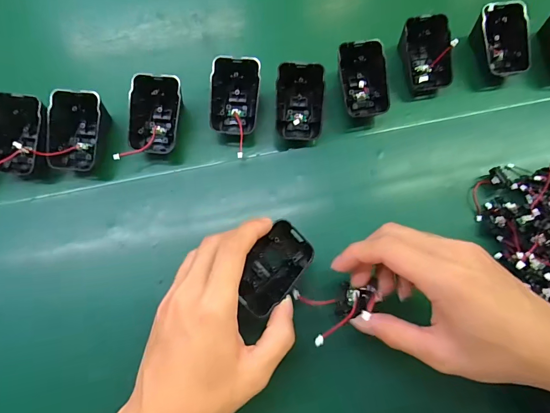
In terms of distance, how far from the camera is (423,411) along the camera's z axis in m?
0.26

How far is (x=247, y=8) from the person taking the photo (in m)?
1.49

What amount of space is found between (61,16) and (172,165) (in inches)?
59.46

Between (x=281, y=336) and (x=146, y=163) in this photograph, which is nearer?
(x=281, y=336)

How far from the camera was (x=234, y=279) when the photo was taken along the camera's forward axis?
0.730 ft

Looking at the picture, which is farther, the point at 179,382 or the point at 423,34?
the point at 423,34

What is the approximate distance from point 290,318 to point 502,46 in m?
0.35

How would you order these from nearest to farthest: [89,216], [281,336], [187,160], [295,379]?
[281,336]
[295,379]
[89,216]
[187,160]

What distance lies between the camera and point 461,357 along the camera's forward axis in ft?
0.67

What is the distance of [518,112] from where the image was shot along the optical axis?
13.80 inches

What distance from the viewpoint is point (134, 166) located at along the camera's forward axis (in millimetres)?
339

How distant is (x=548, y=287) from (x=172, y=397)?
0.28m

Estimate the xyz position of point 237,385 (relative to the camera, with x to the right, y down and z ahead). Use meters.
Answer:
(-0.023, 0.107, 0.214)

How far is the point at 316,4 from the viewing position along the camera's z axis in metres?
1.41

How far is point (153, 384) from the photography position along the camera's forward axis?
0.21 m

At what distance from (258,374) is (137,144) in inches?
8.70

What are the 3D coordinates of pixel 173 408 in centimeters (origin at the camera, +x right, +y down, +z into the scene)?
(-5.8, 11.4, 20.3)

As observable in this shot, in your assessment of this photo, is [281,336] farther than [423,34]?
No

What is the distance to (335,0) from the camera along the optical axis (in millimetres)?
1373

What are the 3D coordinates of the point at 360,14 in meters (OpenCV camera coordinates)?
(0.327, -0.733, 1.324)

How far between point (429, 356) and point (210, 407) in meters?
0.14

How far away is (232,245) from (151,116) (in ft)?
0.57

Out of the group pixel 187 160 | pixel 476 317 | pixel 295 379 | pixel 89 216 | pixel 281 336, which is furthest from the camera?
pixel 187 160
